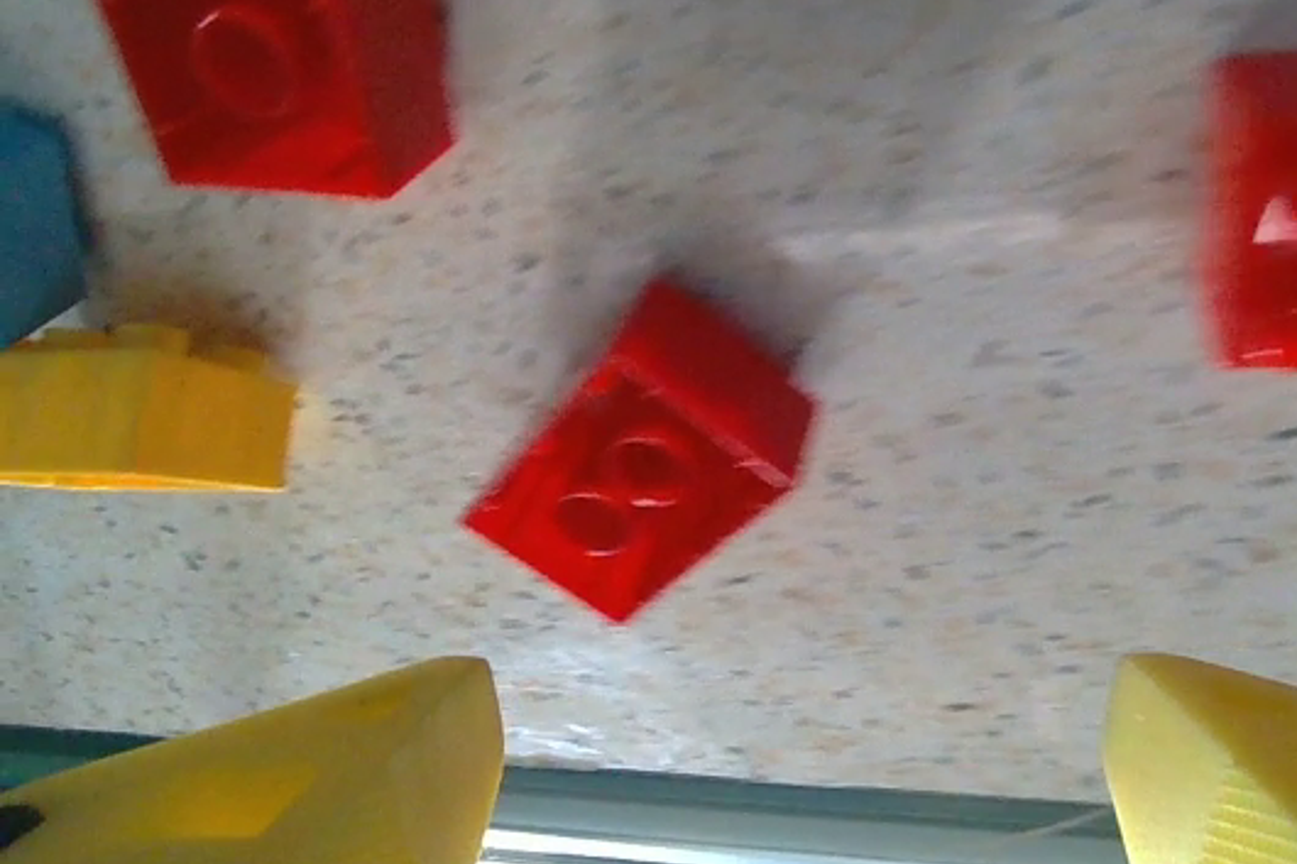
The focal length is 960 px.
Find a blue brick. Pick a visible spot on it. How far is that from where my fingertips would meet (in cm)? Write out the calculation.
Where the fingertips would meet: at (800, 703), depth: about 9.3 cm
Blue brick: at (40, 209), depth: about 15.0 cm
Ahead = object depth - fingertip depth = 15.0 - 9.3 = 5.7 cm
Right of the fingertips: about -11.9 cm
Down from the fingertips: about -5.6 cm
Straight-line distance = sqrt(ahead^2 + right^2 + down^2) = sqrt(5.7^2 + (-11.9)^2 + (-5.6)^2) = 14.3 cm
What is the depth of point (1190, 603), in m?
0.16
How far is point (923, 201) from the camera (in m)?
0.13
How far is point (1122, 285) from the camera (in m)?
0.13
